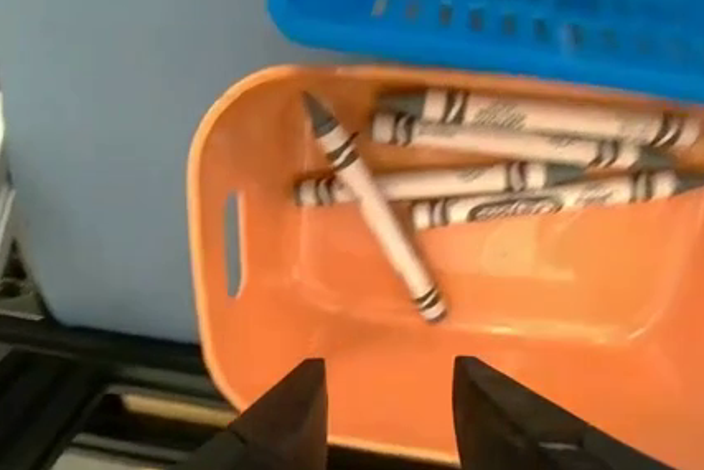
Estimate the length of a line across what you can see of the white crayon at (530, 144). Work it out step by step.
Real size ≈ 8.8 cm
Opposite edges: (372, 126), (672, 161)
Size in the image = √((672 − 372)² + (161 − 126)²) = 302 px
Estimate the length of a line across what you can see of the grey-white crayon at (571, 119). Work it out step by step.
Real size ≈ 9.0 cm
Opposite edges: (379, 99), (699, 133)
Size in the image = √((699 − 379)² + (133 − 99)²) = 322 px
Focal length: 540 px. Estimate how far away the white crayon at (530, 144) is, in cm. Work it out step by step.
Depth = focal length × real size ÷ size in the image = 540 × 8.8 ÷ 302 = 15.7 cm
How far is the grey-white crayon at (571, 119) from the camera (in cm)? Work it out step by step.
Depth = focal length × real size ÷ size in the image = 540 × 9.0 ÷ 322 = 15.1 cm
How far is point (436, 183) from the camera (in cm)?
16.7
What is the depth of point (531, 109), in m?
0.15
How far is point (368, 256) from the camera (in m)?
0.19
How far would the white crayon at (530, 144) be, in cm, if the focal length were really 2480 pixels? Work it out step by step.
Depth = focal length × real size ÷ size in the image = 2480 × 8.8 ÷ 302 = 72.3 cm
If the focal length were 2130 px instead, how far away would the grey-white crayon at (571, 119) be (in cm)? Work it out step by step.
Depth = focal length × real size ÷ size in the image = 2130 × 9.0 ÷ 322 = 59.5 cm
